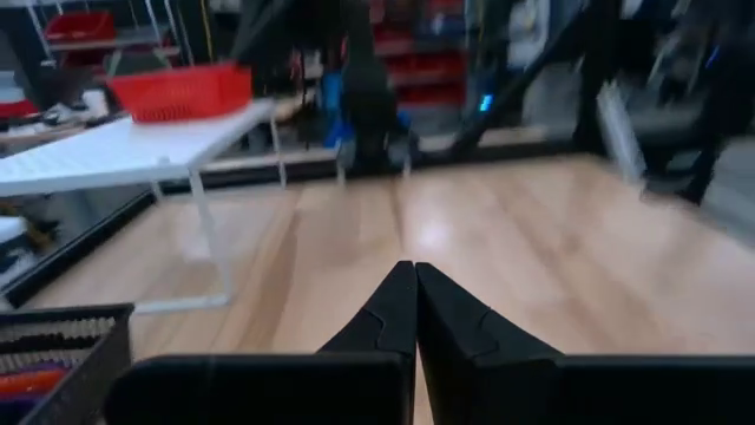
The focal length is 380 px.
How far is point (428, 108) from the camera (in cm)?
351.7
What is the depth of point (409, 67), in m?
3.46
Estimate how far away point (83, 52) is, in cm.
351.6
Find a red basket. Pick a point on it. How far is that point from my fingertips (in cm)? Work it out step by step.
Where the fingertips would meet: pixel (416, 282), depth ≈ 11.0 cm
Red basket: pixel (201, 92), depth ≈ 45.1 cm
Forward = object depth - fingertip depth = 45.1 - 11.0 = 34.1 cm
Right of the fingertips ≈ -22.3 cm
Down from the fingertips ≈ -16.6 cm
Straight-line distance = √(forward² + right² + down²) = √(34.1² + (-22.3)² + (-16.6)²) = 44.0 cm
